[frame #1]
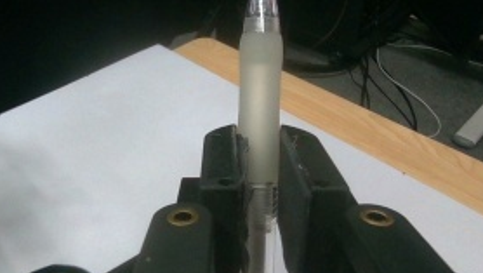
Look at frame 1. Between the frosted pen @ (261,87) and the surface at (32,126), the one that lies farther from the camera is the surface at (32,126).
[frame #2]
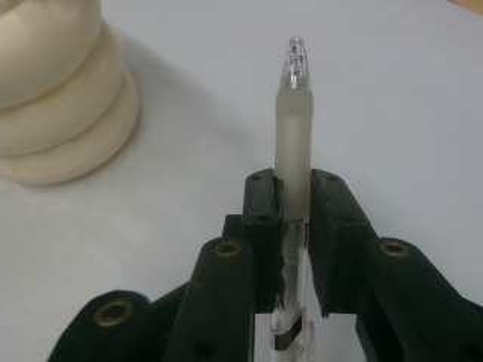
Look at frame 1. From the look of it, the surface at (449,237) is 330 millimetres from the camera.
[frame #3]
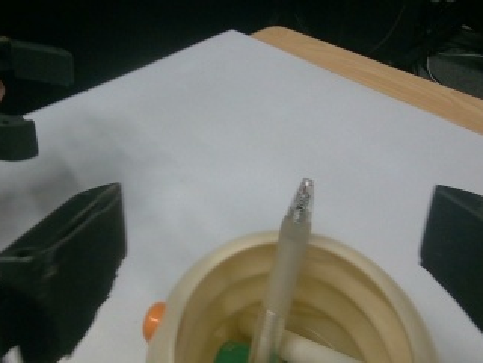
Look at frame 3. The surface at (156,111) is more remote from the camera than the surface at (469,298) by 306 millimetres.
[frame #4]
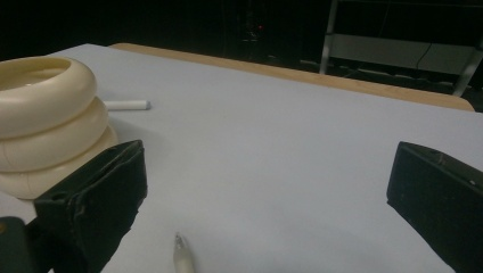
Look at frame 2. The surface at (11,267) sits 183 millimetres from the camera.
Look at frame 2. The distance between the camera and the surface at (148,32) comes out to 266 millimetres.
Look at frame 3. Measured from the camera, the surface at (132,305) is 224 millimetres away.
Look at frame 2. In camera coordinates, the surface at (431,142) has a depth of 215 millimetres.
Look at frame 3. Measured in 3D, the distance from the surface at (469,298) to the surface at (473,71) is 1876 millimetres.
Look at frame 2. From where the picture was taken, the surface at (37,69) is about 137 millimetres away.
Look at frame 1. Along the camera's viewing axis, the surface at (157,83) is 503 millimetres out.
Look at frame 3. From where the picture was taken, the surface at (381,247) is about 241 millimetres away.
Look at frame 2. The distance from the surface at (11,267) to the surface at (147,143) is 101 millimetres.
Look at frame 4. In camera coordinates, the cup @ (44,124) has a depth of 181 millimetres.
